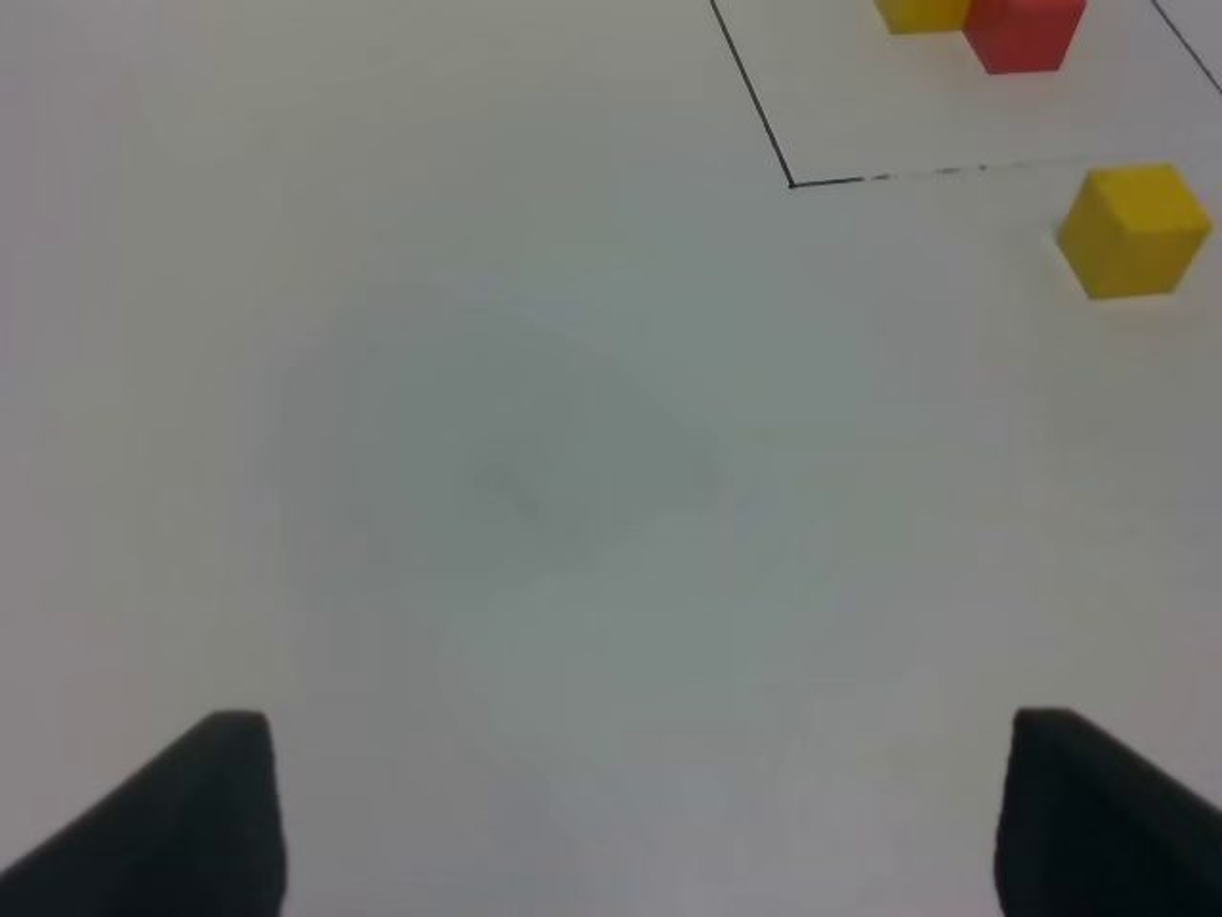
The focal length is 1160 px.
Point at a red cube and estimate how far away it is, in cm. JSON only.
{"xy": [1020, 37], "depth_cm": 59.2}
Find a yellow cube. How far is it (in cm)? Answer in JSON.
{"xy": [1135, 230], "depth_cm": 47.8}
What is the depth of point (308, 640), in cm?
39.4
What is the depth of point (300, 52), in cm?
59.4
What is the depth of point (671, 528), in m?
0.427
